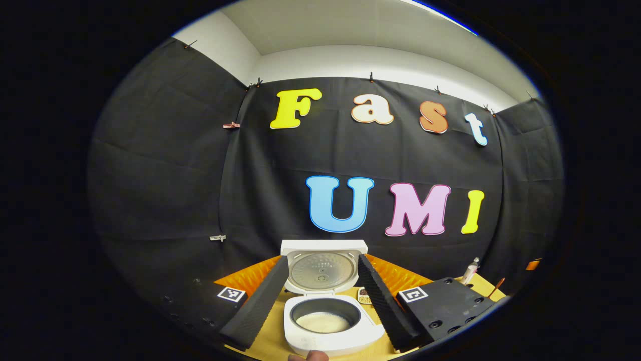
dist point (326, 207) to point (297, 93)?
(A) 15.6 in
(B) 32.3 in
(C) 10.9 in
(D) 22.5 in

(B) 32.3 in

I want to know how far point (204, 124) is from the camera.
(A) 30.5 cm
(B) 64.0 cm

(B) 64.0 cm

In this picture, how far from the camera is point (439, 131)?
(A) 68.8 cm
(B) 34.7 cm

(A) 68.8 cm

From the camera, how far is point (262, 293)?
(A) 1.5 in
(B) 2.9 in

(B) 2.9 in

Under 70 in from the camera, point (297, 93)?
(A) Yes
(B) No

(A) Yes

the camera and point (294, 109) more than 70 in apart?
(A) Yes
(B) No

(B) No

